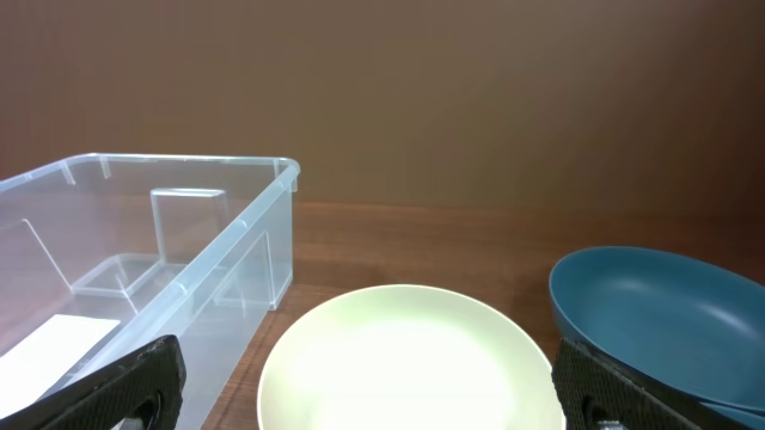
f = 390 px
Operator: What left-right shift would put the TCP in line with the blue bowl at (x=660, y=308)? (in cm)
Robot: 28.1cm to the right
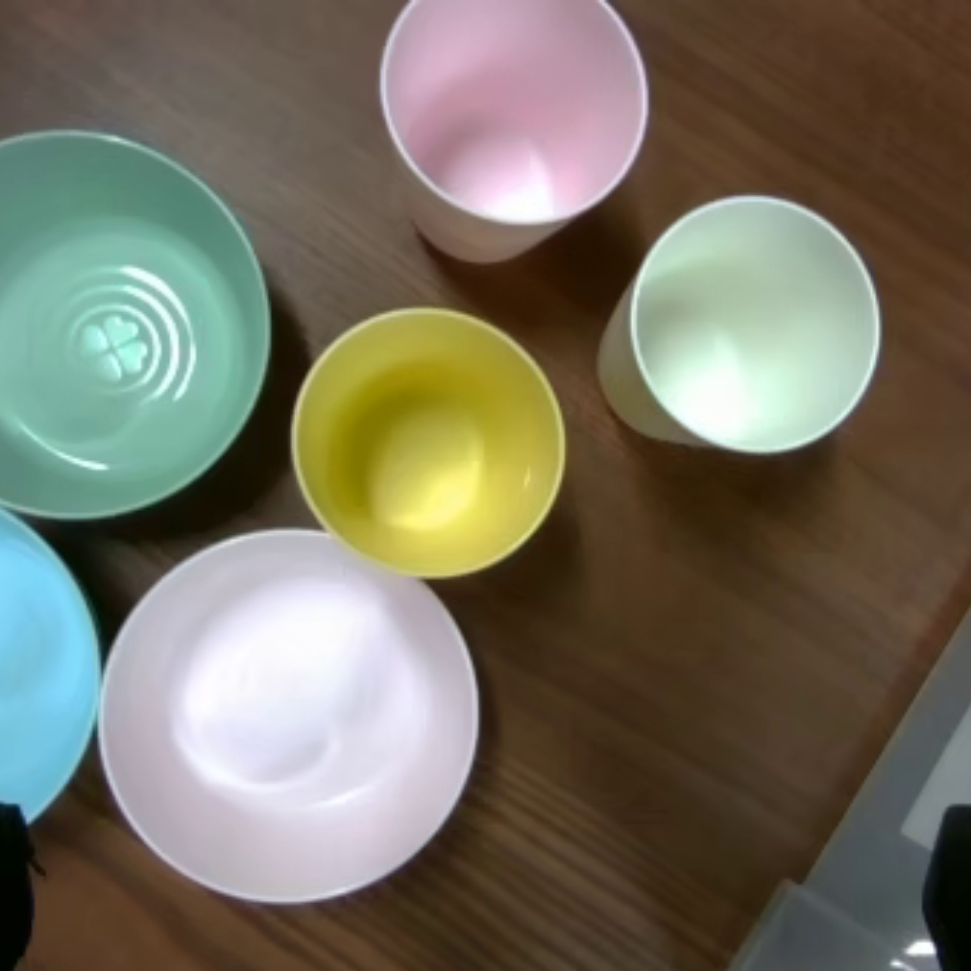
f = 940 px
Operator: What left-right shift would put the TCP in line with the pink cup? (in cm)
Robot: 1.0cm to the right
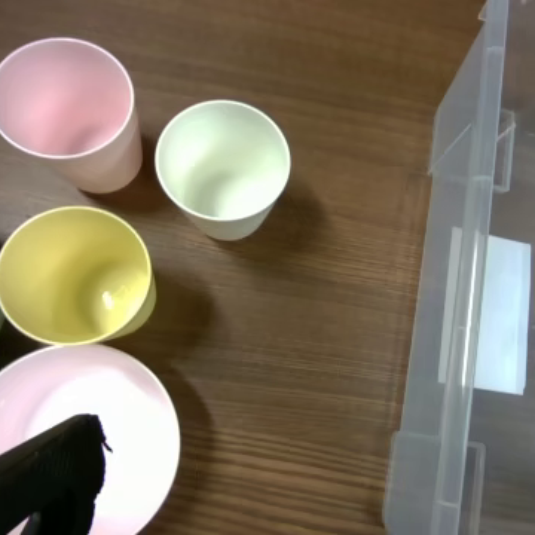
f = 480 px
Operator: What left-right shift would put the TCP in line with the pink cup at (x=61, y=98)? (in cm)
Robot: 18.4cm to the left
